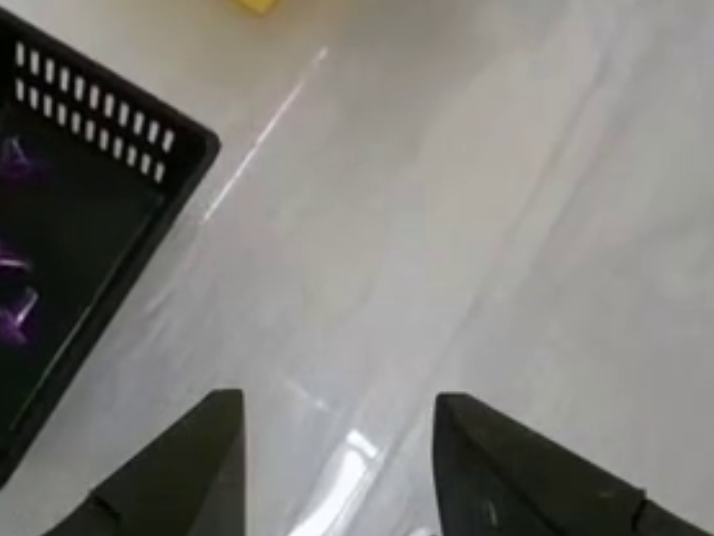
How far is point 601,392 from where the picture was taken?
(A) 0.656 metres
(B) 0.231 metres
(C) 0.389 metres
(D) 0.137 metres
C
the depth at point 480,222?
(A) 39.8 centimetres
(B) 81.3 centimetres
A
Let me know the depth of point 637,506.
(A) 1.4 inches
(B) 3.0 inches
B
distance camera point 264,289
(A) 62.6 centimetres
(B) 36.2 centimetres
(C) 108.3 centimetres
B
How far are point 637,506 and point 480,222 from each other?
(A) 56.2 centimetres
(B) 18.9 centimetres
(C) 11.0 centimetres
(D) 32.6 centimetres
D
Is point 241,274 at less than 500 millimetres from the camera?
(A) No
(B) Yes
B
